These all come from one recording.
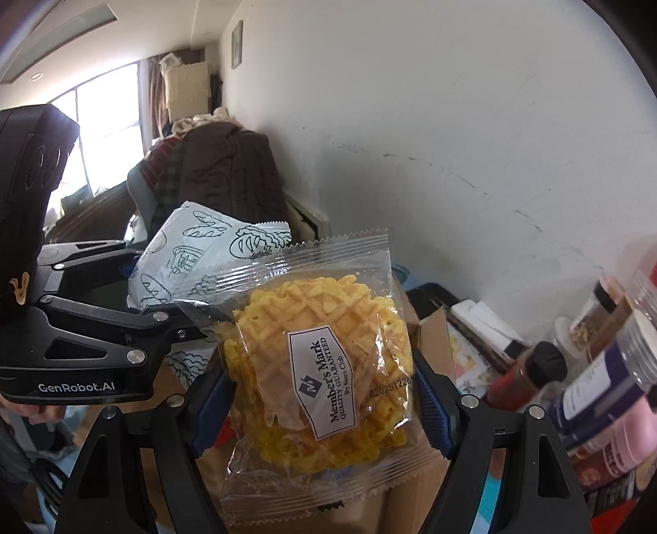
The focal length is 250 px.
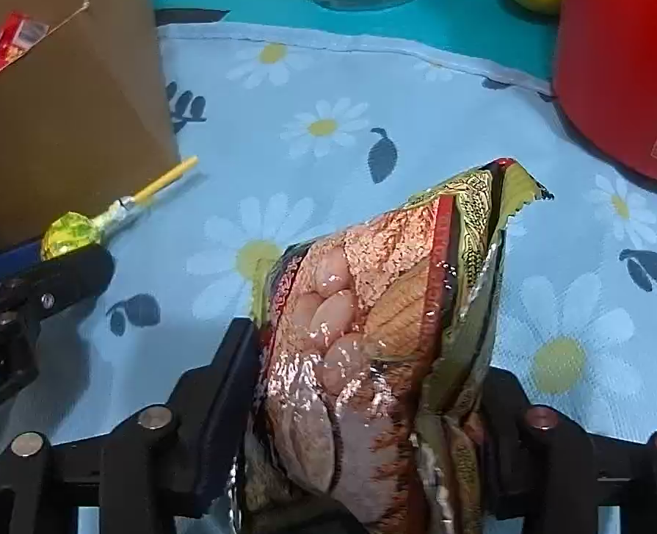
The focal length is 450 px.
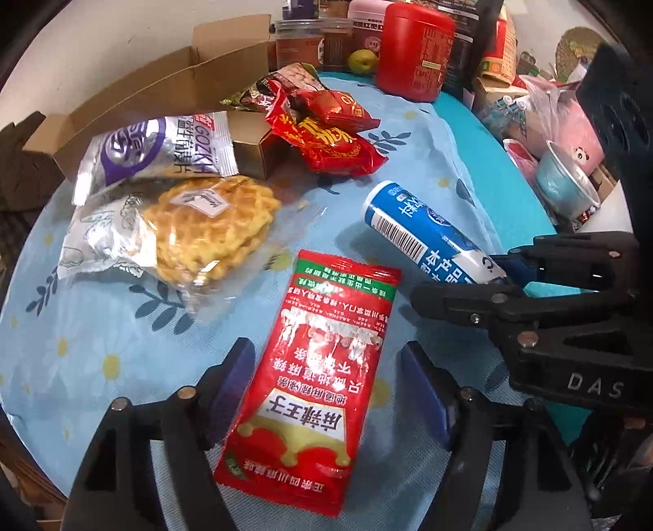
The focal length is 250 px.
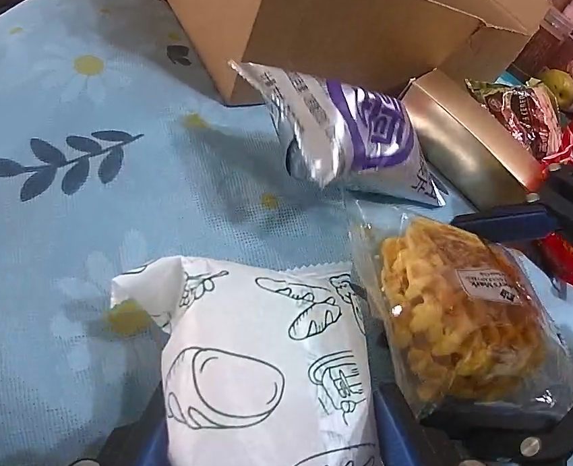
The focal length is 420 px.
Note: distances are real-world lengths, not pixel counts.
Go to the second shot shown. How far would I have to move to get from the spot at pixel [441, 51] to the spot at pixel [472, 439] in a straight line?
17.1 cm

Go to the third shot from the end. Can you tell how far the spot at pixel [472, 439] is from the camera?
8.0 cm

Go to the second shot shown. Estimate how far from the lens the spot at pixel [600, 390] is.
9.7 cm

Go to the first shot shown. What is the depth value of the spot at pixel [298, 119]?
77.6 cm

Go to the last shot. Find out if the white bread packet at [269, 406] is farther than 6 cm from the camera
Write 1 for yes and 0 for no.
1

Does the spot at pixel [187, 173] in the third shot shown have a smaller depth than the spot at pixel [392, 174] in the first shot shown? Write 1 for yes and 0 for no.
1

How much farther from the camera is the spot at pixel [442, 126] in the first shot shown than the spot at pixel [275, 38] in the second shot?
11.7 cm

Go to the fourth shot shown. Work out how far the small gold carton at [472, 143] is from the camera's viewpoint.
21.7 cm

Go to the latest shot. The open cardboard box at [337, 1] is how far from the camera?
17.2 cm

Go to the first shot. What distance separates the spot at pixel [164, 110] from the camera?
194.1 cm

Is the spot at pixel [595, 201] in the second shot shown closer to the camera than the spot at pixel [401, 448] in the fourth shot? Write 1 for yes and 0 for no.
0

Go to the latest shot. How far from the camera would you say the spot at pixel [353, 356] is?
10.5 cm

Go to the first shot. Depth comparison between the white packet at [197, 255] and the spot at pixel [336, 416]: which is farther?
the white packet at [197, 255]

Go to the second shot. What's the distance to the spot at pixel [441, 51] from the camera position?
18.6 cm

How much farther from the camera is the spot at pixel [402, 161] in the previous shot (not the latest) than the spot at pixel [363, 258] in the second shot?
10.7 cm

